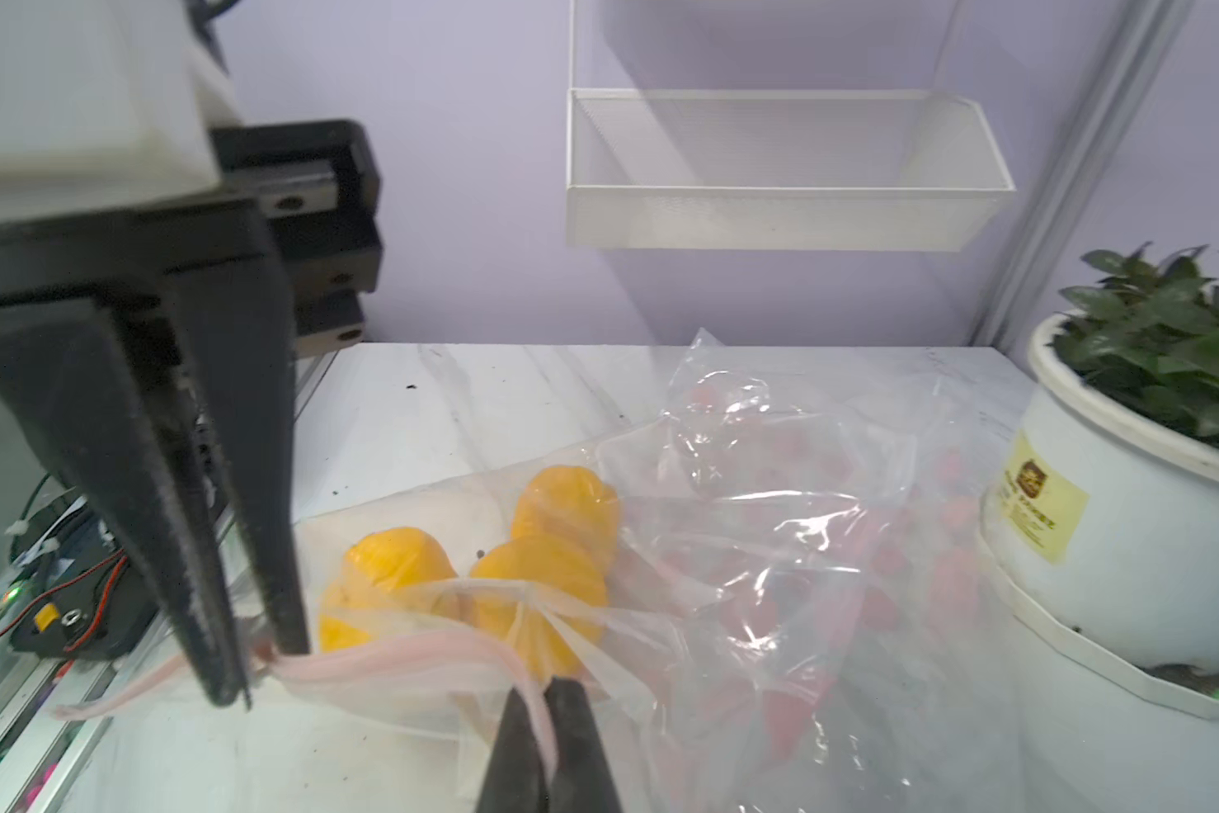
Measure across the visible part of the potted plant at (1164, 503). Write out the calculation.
Real span ≈ 20.3 cm
Opposite edges: (1164, 261), (1164, 664)
Span in the image = 664 - 261 = 403 px
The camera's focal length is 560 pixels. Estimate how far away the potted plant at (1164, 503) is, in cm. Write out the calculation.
Depth = focal length · real span / span in the image = 560 · 20.3 / 403 = 28.2 cm
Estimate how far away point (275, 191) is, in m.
0.119
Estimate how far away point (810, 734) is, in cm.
29.1
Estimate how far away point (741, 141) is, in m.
0.520
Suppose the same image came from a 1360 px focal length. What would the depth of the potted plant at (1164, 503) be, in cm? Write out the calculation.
Depth = focal length · real span / span in the image = 1360 · 20.3 / 403 = 68.5 cm
